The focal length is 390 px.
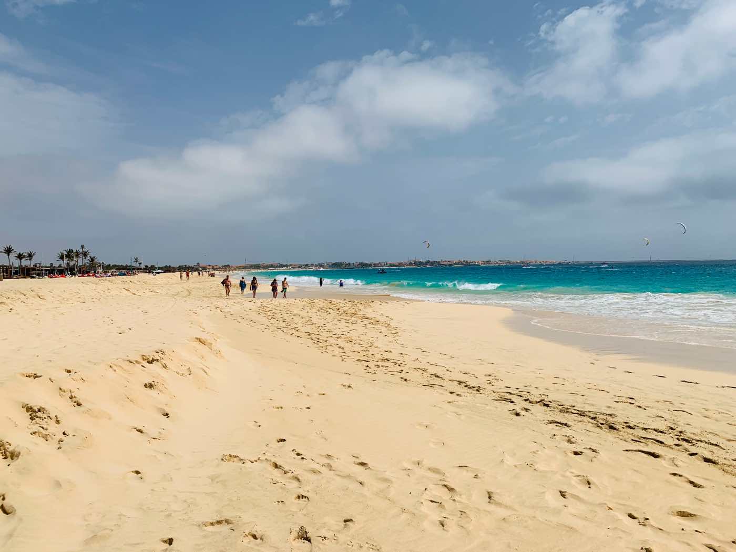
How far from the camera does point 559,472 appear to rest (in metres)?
4.08

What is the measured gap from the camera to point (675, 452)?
4.61 m

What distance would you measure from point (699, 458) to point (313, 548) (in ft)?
14.6

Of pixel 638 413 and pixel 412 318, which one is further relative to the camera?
pixel 412 318

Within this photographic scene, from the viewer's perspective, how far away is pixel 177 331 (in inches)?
348

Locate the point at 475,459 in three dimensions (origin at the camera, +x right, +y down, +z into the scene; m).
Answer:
(1.20, 2.04, 4.38)

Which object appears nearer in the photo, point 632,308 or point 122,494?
point 122,494

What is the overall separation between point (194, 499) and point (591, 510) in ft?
11.2

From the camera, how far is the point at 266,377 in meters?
7.50

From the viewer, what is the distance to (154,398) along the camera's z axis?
518 centimetres

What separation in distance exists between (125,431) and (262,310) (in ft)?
49.0

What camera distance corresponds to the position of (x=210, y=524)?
2.99m

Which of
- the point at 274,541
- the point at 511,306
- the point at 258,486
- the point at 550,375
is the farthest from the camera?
the point at 511,306

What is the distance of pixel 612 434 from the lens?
512 cm

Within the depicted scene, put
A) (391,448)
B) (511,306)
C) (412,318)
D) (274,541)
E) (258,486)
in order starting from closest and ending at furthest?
(274,541), (258,486), (391,448), (412,318), (511,306)

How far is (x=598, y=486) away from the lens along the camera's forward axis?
3.82 metres

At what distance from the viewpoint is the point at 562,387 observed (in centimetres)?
748

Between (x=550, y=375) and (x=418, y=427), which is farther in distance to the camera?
(x=550, y=375)

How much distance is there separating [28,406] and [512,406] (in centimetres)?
617

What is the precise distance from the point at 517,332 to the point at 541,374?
264 inches

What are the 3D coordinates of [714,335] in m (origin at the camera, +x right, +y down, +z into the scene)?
(11.83, 2.02, 13.41)

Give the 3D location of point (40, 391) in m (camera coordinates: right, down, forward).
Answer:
(-3.50, 1.23, 4.20)

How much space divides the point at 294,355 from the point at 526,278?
74251 mm
